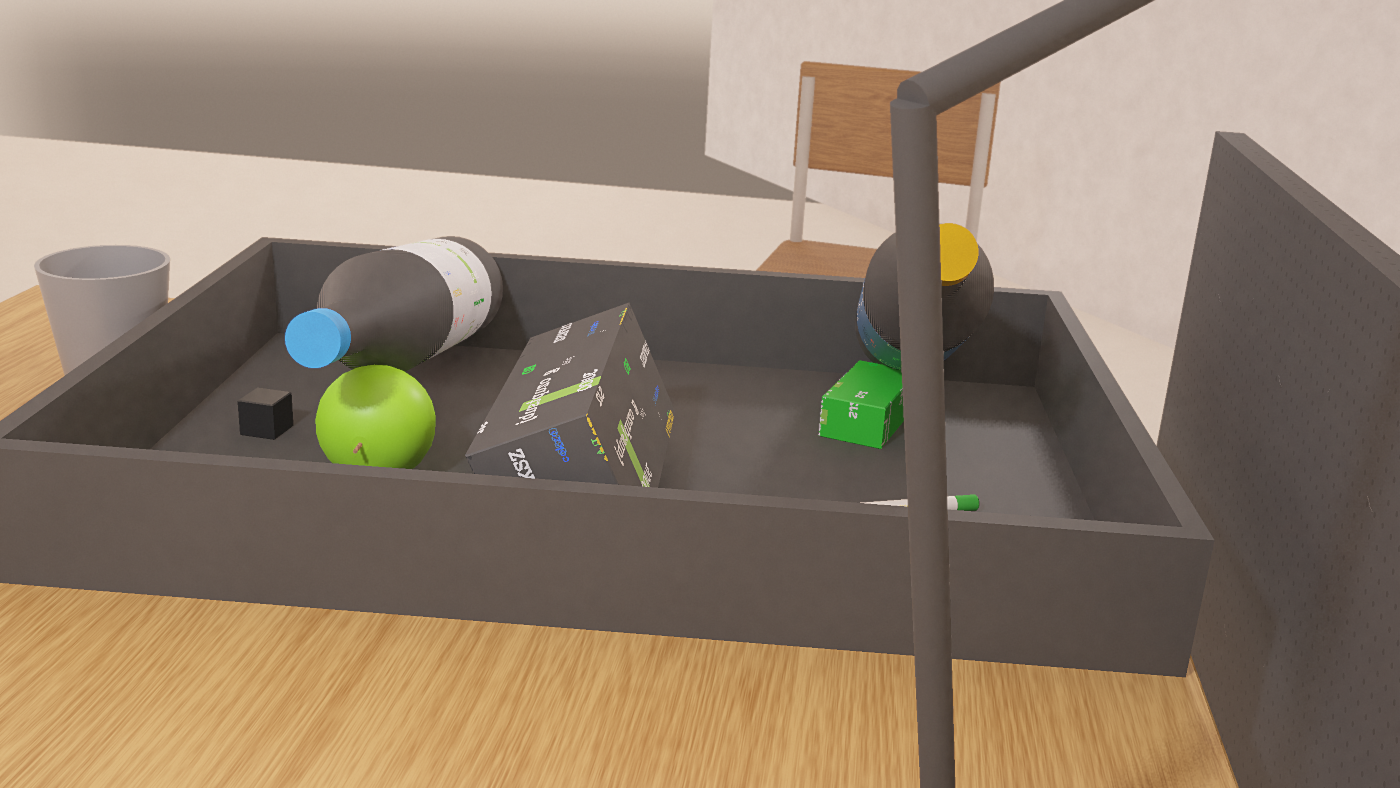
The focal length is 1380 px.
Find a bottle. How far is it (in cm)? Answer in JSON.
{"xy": [399, 305], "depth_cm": 80.7}
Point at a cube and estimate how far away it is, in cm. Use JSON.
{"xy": [265, 413], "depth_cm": 86.4}
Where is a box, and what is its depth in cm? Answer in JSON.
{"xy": [863, 406], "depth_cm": 90.0}
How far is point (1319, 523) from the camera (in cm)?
68.9
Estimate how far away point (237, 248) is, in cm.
440.8
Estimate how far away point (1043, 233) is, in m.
4.35
